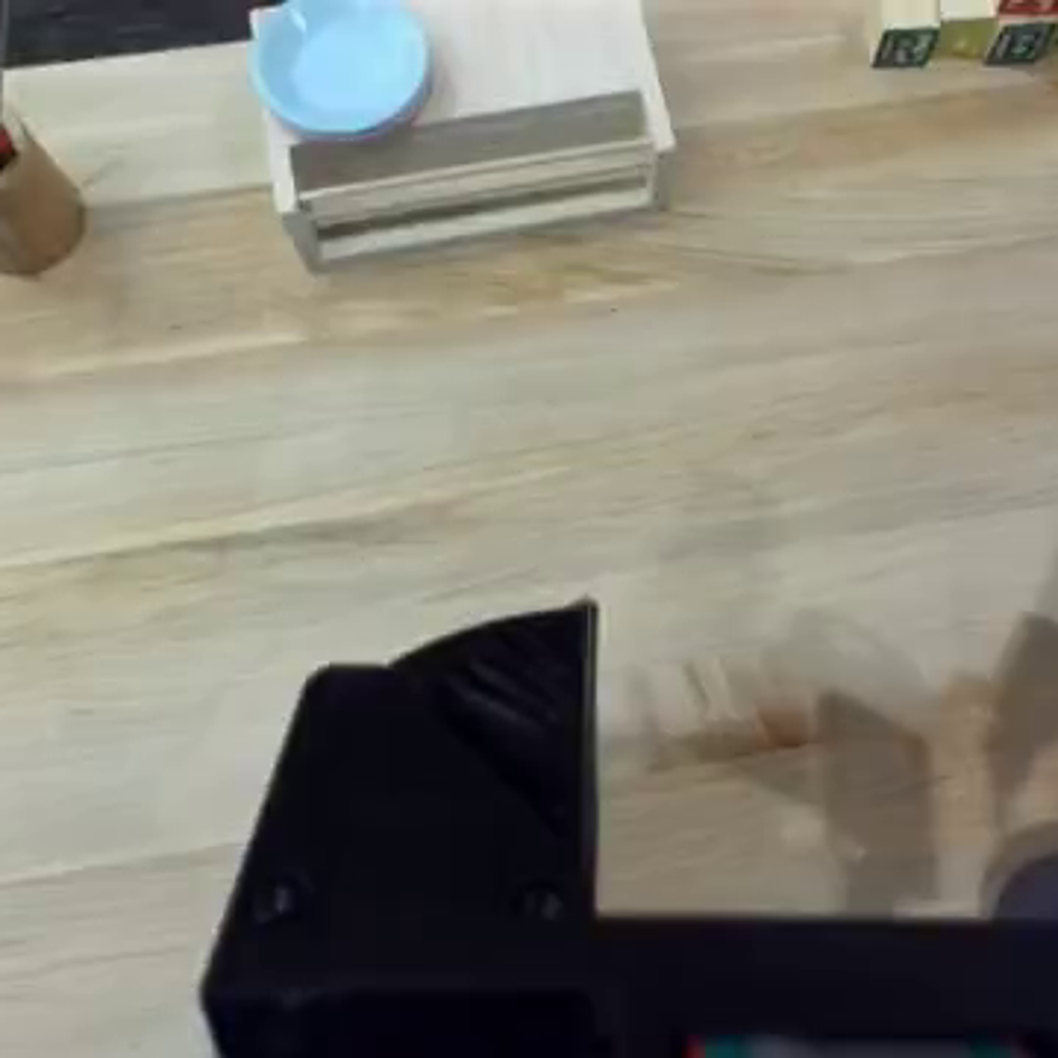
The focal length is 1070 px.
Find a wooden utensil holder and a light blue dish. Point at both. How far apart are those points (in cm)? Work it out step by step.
Wooden utensil holder: pixel (1, 201), depth ≈ 48.3 cm
Light blue dish: pixel (342, 60), depth ≈ 48.8 cm
Gap in the image plane ≈ 16.6 cm
Depth gap = 48.8 - 48.3 = 0.5 cm
Total distance = sqrt(gap in the image plane^2 + depth gap^2) = sqrt(16.6^2 + 0.5^2) = 16.6 cm
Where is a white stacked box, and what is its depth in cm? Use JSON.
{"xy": [465, 163], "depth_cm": 50.9}
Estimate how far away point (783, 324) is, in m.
0.53
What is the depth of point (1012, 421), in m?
0.52
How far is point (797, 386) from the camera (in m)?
0.52
